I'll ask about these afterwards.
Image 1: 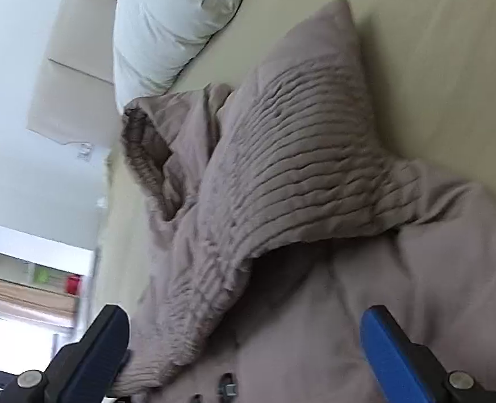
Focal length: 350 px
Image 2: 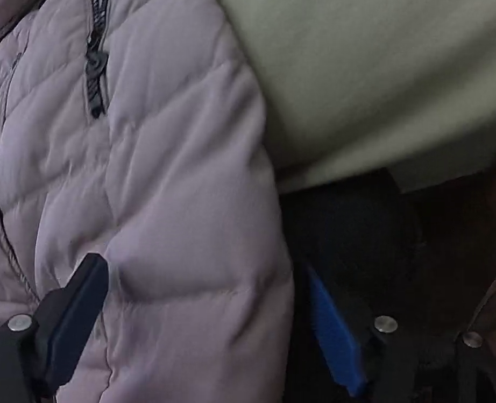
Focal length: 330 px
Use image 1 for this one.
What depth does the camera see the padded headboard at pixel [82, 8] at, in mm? It's roughly 1338 mm from the lens.
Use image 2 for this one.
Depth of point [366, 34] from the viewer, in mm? The depth is 98 mm.
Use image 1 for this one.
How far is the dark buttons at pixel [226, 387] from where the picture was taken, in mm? Somewhere near 225 mm.
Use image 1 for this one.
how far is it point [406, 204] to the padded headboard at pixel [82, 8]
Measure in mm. Around 1736 mm.
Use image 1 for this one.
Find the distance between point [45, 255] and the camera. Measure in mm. It's 2067 mm away.
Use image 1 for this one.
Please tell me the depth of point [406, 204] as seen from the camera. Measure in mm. About 138 mm from the camera.
